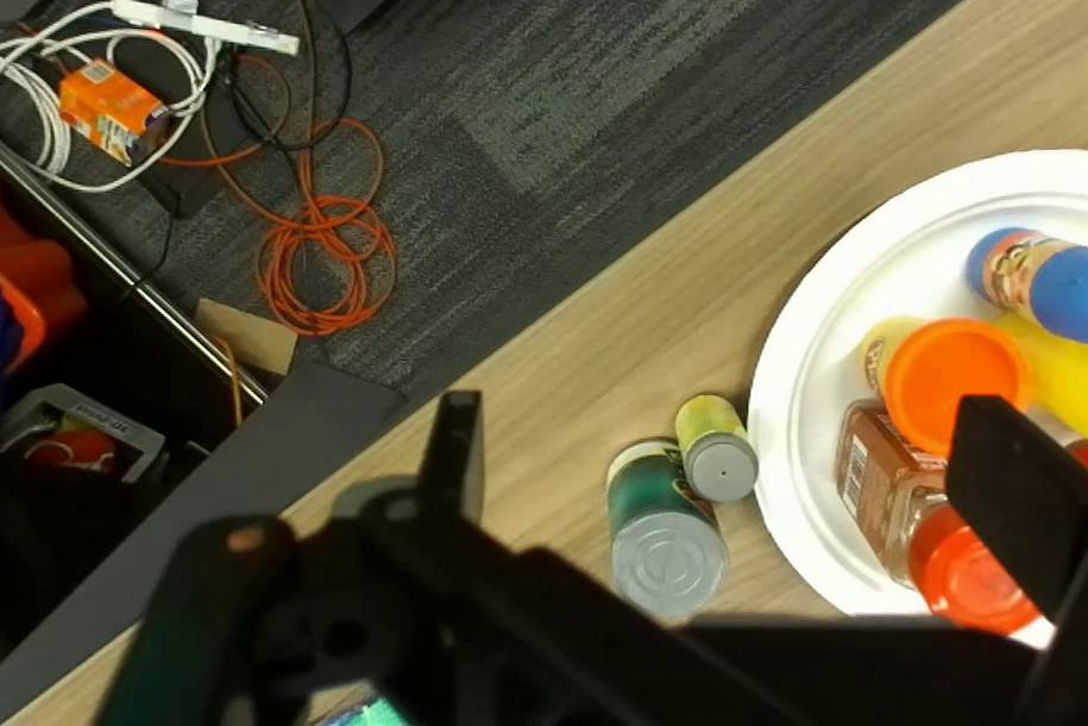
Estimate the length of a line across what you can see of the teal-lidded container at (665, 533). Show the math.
Real size ≈ 3.9 cm
Edges: (611, 532), (717, 526)
Size in the image = √((717 − 611)² + (532 − 526)²) = 106 px
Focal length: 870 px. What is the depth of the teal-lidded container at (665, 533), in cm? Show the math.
Distance = focal length × real size / size in the image = 870 × 3.9 / 106 = 32.0 cm
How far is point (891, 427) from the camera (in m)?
0.346
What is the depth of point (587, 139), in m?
1.401
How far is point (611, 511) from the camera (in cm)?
35.2
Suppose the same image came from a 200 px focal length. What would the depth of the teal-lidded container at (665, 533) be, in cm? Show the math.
Distance = focal length × real size / size in the image = 200 × 3.9 / 106 = 7.4 cm
